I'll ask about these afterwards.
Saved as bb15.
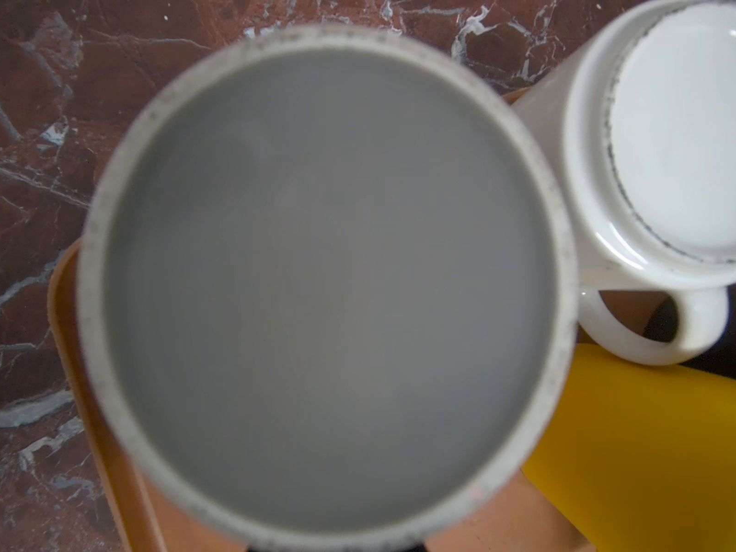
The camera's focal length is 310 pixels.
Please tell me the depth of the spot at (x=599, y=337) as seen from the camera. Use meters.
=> 0.154
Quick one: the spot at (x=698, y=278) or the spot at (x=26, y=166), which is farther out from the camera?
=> spot at (x=26, y=166)
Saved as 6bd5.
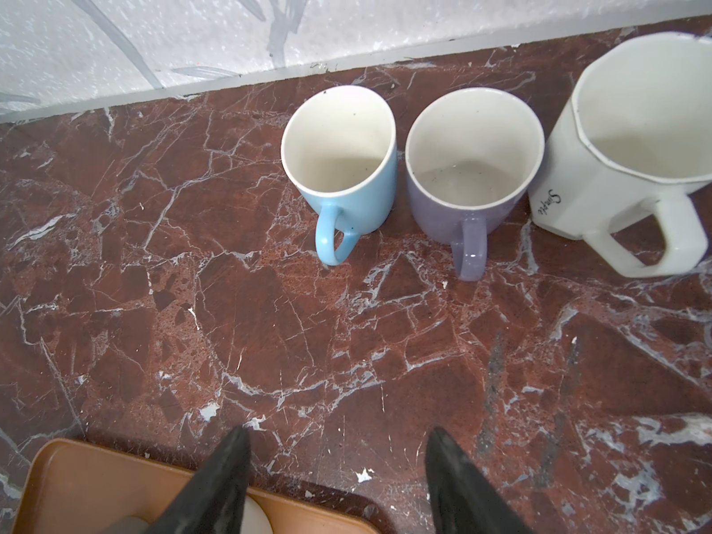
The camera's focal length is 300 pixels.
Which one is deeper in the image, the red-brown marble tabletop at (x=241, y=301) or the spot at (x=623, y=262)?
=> red-brown marble tabletop at (x=241, y=301)
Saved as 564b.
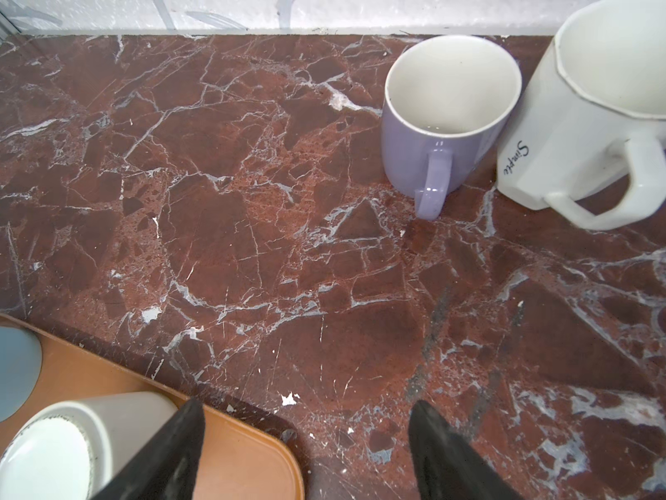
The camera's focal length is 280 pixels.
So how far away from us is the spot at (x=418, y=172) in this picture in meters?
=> 0.229
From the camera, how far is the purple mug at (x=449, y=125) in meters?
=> 0.278
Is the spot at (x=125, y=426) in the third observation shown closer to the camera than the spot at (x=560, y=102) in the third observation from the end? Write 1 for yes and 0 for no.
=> 0
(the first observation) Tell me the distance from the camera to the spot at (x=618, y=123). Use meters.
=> 0.091
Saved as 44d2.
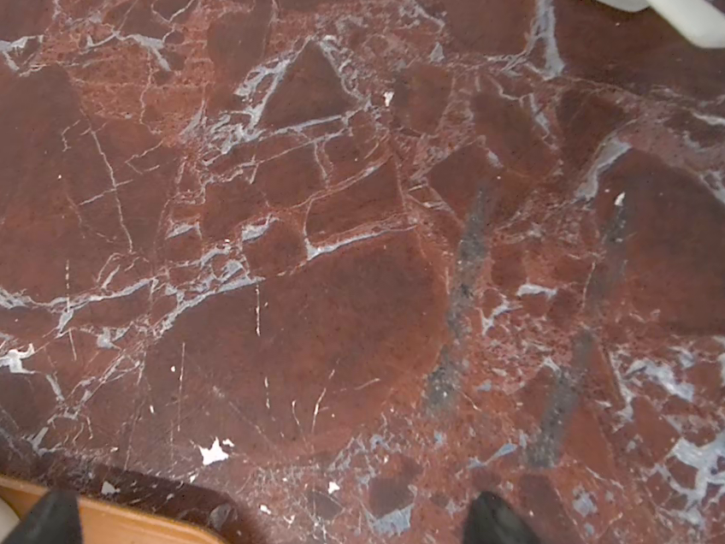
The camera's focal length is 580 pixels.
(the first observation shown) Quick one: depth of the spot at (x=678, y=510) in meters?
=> 0.099
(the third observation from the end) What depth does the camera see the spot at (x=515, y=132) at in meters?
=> 0.224
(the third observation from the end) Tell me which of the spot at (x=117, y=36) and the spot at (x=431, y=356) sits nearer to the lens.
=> spot at (x=431, y=356)
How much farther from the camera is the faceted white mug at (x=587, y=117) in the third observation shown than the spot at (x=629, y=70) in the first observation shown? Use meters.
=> 0.075
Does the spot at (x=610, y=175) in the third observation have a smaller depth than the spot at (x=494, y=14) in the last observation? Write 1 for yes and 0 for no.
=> 1
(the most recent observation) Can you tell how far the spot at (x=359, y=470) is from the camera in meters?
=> 0.249
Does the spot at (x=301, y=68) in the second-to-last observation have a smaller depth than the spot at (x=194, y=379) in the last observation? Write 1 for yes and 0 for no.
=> 0
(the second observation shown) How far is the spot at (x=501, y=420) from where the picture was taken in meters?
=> 0.242
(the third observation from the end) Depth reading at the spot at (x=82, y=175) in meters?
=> 0.402
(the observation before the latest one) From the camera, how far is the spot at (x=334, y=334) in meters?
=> 0.239
